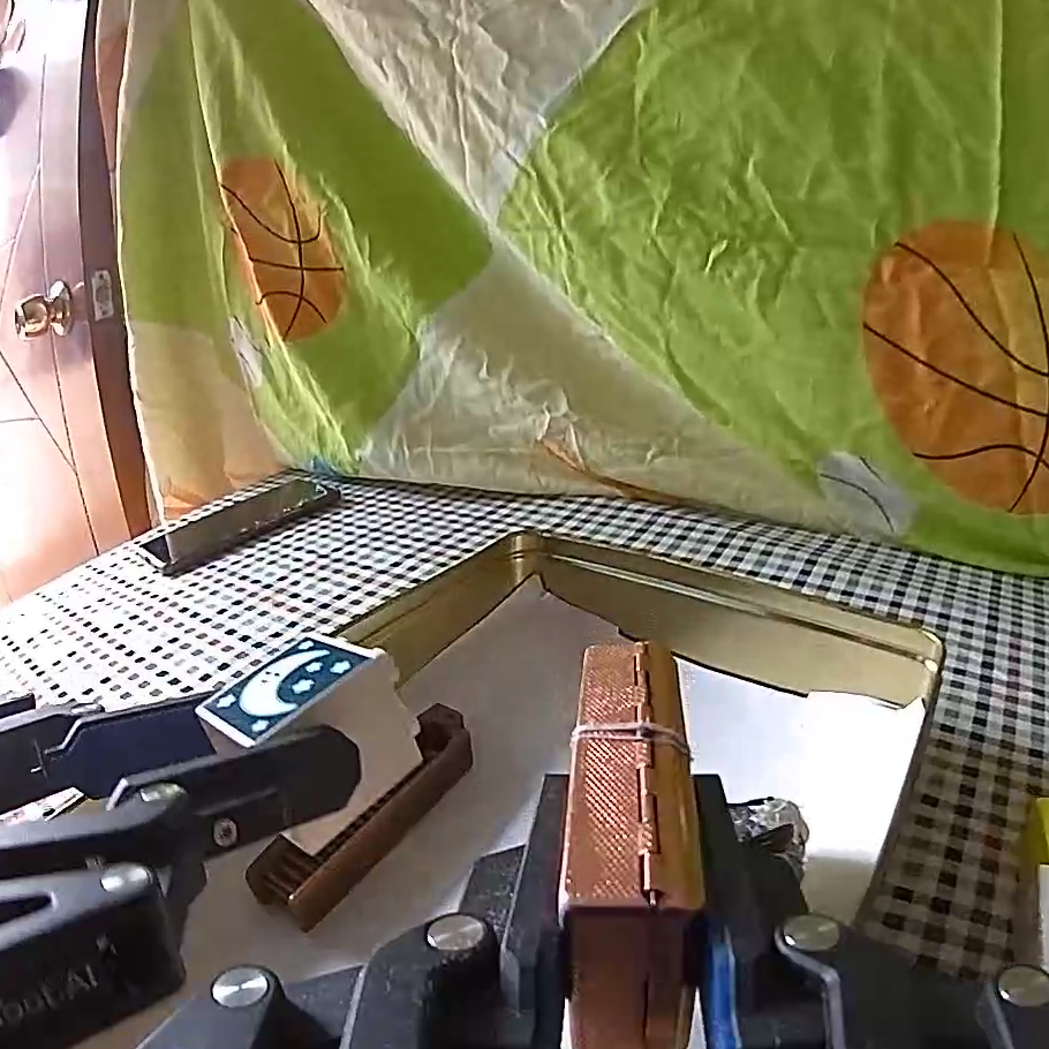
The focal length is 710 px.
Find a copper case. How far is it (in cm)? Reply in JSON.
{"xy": [631, 893], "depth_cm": 8.0}
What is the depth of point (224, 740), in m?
0.133
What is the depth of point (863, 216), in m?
0.314
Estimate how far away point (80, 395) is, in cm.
58.9
